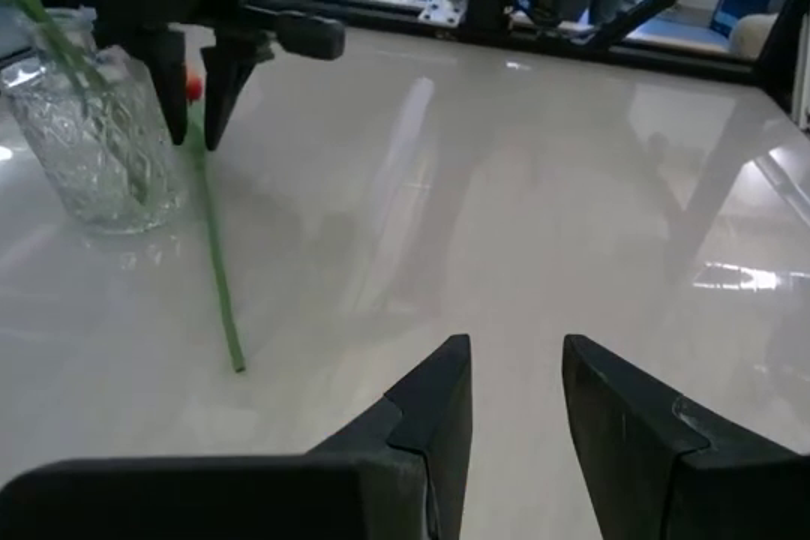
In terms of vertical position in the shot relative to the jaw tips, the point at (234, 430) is further down.
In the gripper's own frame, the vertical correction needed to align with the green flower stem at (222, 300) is 4.6cm down.
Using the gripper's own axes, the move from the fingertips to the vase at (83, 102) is 20.8cm to the left, 5.4cm up and 16.1cm forward.
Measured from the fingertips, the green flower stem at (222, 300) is 20.8cm away.
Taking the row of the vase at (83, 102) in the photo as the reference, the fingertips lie below it.
